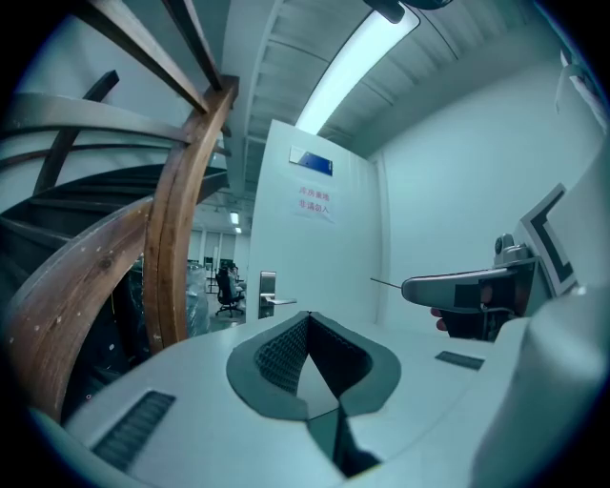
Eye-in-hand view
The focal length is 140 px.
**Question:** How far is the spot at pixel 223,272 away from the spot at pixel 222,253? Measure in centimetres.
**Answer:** About 87.6 cm

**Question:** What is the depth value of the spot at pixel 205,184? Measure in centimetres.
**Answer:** About 101.7 cm

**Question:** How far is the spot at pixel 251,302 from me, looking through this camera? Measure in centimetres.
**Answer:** About 57.0 cm

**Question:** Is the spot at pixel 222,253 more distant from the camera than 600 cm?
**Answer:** Nope

